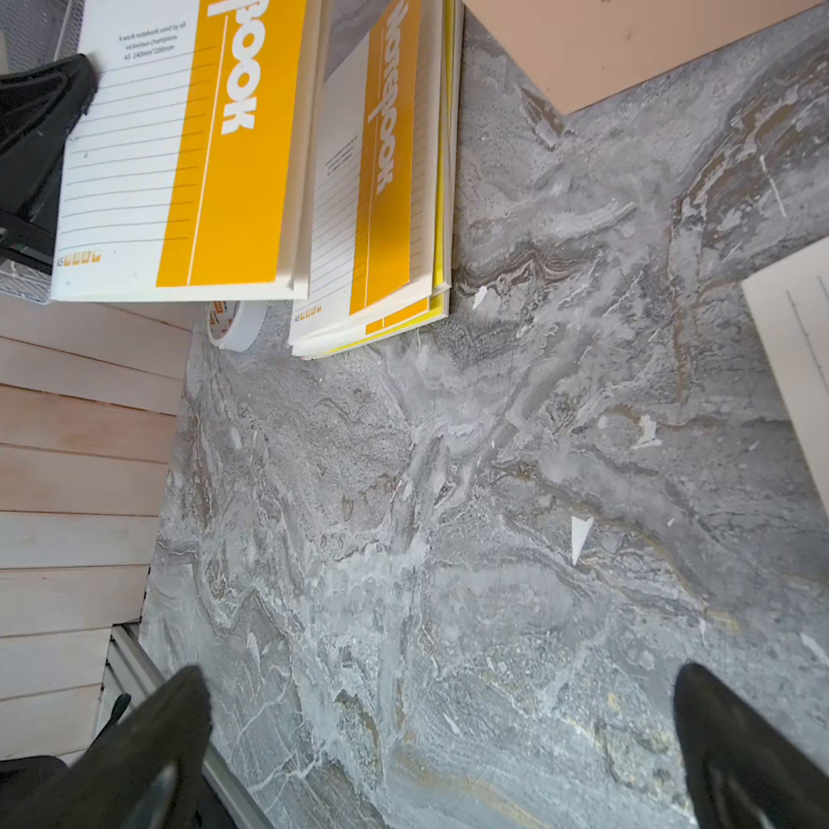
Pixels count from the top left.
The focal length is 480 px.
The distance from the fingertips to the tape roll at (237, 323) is 43.8 centimeters.
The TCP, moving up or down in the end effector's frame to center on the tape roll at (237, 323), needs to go 3.8 centimeters down.
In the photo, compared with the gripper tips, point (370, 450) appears higher.
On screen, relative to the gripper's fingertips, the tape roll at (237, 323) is higher.
